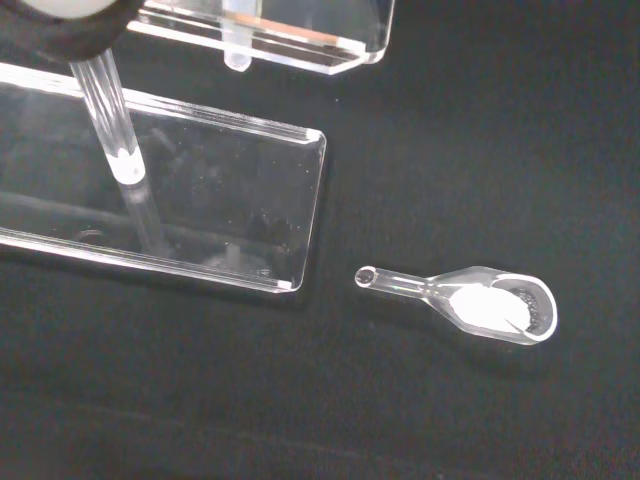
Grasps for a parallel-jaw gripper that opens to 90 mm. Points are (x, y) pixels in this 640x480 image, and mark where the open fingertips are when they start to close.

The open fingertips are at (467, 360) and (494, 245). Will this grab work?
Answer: Yes

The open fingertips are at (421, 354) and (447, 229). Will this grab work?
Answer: No

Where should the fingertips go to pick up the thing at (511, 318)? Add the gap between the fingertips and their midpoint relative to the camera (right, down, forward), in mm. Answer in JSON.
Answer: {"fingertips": [[480, 363], [497, 247]], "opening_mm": 66, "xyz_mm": [89, 33, 327]}

